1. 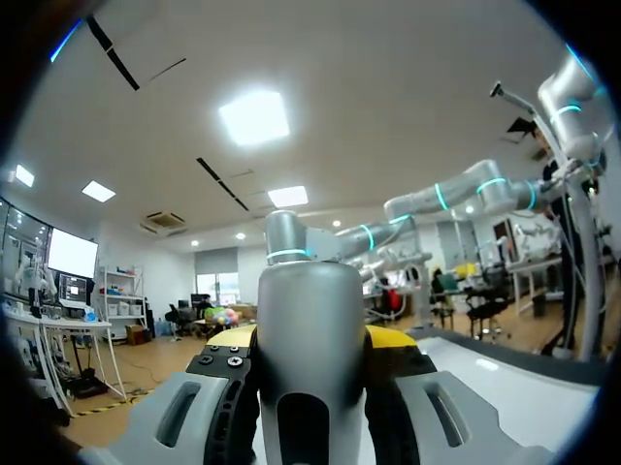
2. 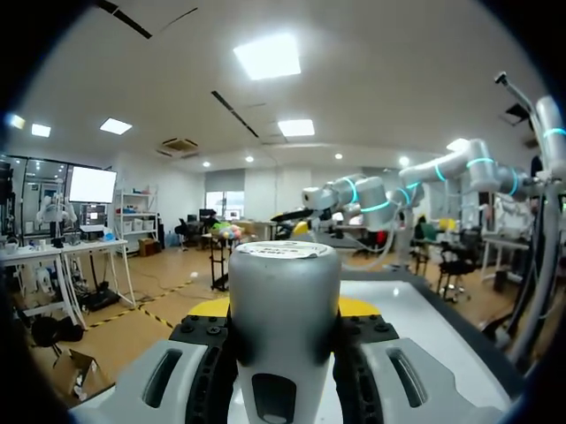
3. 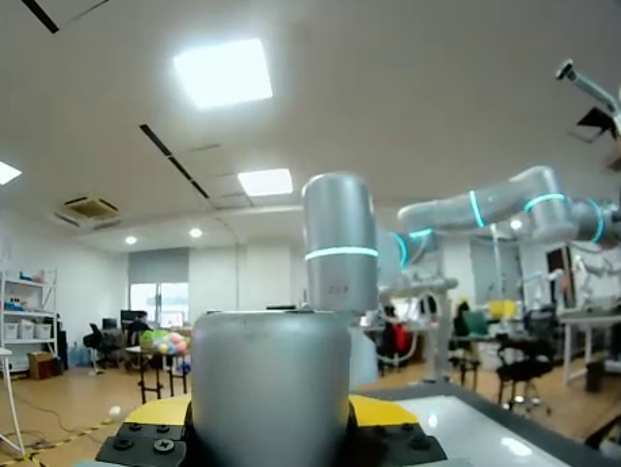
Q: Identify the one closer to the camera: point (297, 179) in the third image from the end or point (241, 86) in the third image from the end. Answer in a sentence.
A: Pretty sure it's point (241, 86) in the third image from the end.
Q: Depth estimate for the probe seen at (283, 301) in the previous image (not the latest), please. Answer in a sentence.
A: I'd say 0.2 ft.
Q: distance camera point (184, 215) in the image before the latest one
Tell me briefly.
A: Looks like 16.8 ft.
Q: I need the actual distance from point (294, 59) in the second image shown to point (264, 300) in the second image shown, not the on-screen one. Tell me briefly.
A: Best guess: 6.9 ft.
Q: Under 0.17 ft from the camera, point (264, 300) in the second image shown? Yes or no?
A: No.
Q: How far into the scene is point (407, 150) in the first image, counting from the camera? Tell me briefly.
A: Close to 8.1 ft.
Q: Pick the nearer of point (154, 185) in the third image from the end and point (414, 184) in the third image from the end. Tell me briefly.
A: point (154, 185) in the third image from the end
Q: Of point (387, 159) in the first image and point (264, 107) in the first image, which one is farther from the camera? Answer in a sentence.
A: Point (387, 159) in the first image lies farther out.
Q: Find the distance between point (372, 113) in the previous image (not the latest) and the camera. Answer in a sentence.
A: I'd say 7.9 ft.
